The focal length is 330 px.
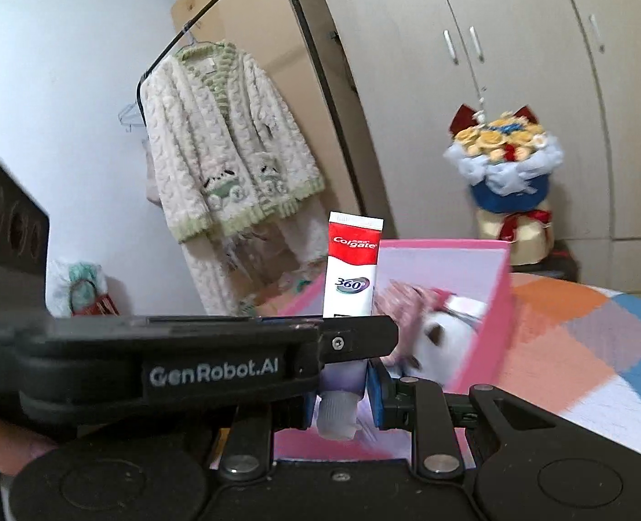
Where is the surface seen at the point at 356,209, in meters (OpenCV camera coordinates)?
(0.133, -0.190, 1.260)

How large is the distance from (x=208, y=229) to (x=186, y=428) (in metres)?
0.977

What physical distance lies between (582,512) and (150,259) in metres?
1.619

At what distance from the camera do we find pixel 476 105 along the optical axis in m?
0.786

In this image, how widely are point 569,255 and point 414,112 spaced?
579 millimetres

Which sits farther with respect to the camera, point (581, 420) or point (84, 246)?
point (84, 246)

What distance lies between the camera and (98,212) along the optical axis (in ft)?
4.003

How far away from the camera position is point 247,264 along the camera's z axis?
1.621m

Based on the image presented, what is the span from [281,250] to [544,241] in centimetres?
107.7

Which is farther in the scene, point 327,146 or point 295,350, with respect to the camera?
point 327,146

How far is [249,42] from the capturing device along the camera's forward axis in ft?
3.744

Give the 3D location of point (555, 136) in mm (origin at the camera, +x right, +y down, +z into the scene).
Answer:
(614, -348, 701)

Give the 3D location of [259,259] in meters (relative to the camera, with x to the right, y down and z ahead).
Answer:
(-0.292, -0.008, 1.605)

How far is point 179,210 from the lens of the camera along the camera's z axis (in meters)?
0.906

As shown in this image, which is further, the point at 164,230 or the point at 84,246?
the point at 164,230

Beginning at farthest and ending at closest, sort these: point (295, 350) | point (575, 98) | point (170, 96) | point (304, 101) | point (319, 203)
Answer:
point (319, 203) > point (304, 101) > point (170, 96) > point (575, 98) > point (295, 350)

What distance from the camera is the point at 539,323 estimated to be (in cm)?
35.4

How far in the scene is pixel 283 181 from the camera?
114.2 cm

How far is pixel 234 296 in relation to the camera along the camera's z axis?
1097 mm

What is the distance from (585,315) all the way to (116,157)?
64.59 inches

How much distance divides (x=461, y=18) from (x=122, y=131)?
1388mm

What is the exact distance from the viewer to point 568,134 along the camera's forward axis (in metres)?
0.678

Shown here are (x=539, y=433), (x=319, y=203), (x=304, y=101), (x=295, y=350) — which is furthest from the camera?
(x=319, y=203)
